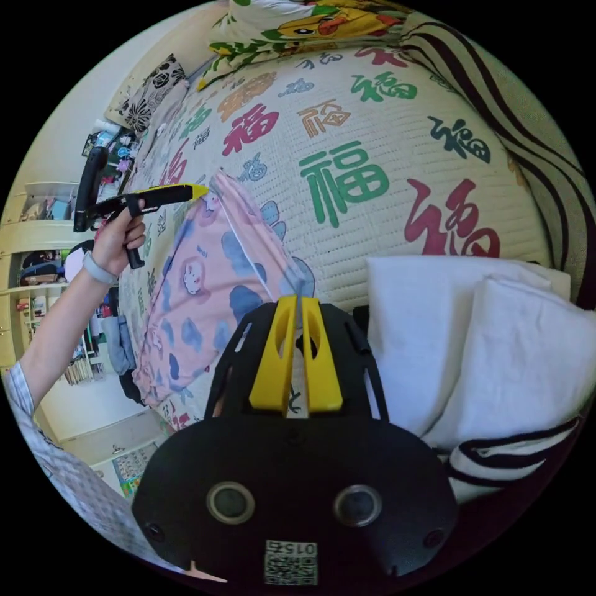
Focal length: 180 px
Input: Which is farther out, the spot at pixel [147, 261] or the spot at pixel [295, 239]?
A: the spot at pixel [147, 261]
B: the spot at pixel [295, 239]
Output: A: the spot at pixel [147, 261]
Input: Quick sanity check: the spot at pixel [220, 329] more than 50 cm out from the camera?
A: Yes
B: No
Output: B: No
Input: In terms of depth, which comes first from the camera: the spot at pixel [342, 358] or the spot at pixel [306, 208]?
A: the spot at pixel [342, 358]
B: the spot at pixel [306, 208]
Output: A: the spot at pixel [342, 358]
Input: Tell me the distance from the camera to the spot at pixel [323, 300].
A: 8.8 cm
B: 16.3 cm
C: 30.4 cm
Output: B: 16.3 cm
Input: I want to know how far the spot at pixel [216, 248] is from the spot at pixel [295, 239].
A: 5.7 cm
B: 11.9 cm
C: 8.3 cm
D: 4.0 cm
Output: B: 11.9 cm
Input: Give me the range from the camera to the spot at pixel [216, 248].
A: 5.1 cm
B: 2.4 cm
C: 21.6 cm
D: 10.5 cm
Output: C: 21.6 cm
